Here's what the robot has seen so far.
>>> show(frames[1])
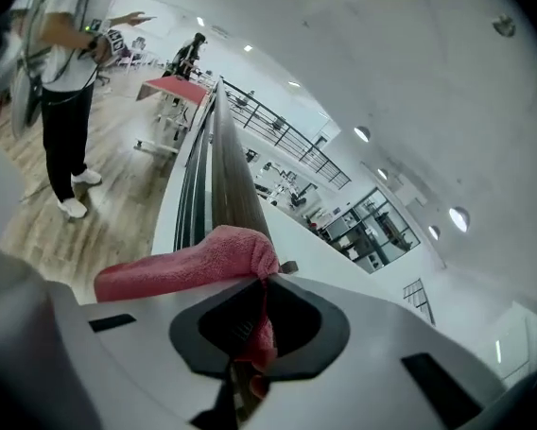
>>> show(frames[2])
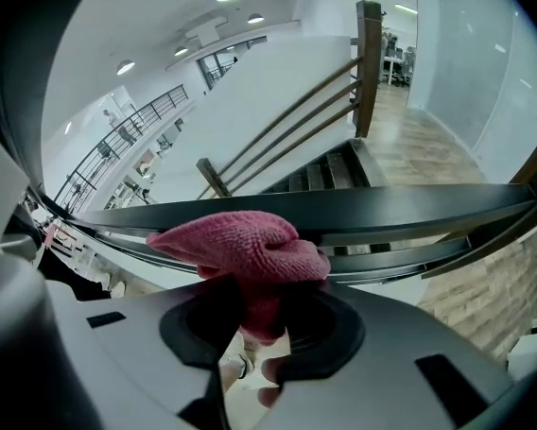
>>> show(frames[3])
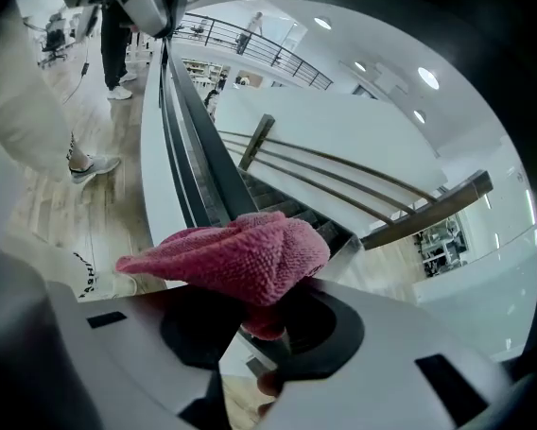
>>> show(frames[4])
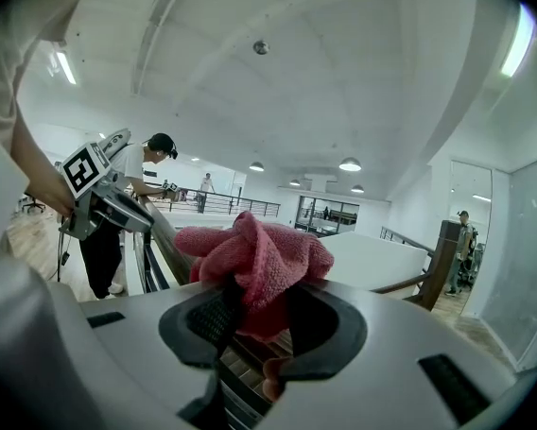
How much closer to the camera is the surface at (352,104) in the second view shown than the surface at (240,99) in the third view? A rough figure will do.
1.3 m
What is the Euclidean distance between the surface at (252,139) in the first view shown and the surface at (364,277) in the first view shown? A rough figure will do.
~4.5 m
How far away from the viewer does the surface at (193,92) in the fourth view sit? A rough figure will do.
~2.8 m
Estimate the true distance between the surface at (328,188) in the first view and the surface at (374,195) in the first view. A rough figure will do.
~2.6 m
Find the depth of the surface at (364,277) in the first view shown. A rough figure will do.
~1.3 m
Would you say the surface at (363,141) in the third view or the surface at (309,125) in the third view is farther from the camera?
The surface at (309,125) in the third view
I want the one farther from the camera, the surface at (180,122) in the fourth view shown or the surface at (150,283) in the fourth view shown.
The surface at (180,122) in the fourth view shown
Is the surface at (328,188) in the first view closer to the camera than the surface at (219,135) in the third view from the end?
Nope
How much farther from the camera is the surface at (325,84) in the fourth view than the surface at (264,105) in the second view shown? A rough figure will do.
1.0 m
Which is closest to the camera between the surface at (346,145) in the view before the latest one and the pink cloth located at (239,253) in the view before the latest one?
The pink cloth located at (239,253) in the view before the latest one
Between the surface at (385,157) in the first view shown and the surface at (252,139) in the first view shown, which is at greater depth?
The surface at (385,157) in the first view shown
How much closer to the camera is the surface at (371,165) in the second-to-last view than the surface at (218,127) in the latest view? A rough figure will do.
3.3 m
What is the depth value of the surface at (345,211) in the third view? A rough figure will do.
~1.5 m
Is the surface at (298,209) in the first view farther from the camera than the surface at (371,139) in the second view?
Yep
